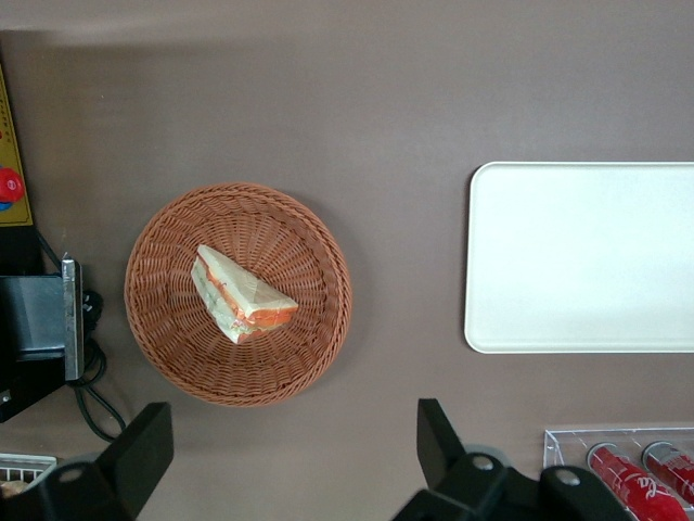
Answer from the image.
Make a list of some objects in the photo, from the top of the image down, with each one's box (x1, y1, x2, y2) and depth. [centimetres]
white rectangular tray: [464, 163, 694, 353], 58.7 cm
brown wicker basket: [125, 183, 352, 406], 57.1 cm
clear plastic container: [543, 428, 694, 520], 62.8 cm
red soda can: [587, 443, 689, 521], 52.8 cm

